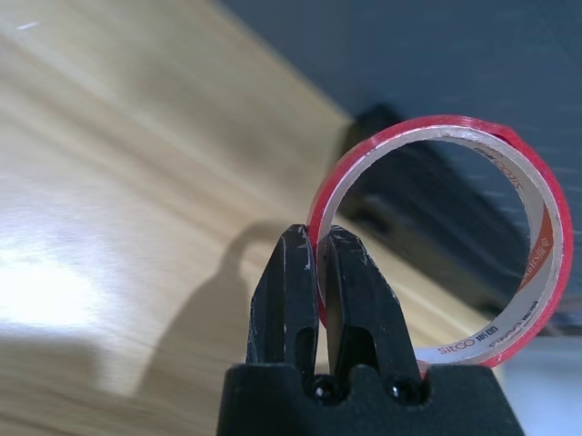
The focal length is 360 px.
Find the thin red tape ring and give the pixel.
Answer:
(537, 236)

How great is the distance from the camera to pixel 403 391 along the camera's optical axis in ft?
0.215

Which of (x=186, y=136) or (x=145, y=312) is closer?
(x=145, y=312)

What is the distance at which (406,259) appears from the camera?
0.238 metres

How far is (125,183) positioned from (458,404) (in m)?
0.143

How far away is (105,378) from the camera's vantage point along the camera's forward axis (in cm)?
12.7

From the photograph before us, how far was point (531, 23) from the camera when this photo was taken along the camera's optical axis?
0.592ft

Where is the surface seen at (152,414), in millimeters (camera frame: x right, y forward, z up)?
(-49, 131, -73)

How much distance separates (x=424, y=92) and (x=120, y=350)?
8.54 inches

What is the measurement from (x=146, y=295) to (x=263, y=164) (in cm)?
9.2

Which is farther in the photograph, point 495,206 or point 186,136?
point 495,206

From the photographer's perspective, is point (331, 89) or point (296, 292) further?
point (331, 89)

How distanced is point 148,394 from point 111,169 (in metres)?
0.091

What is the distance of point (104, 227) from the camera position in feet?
0.469

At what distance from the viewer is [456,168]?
26.1 cm

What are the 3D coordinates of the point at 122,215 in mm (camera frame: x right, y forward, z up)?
(-68, 148, 0)

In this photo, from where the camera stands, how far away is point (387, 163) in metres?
0.215

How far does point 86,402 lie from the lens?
0.398 ft
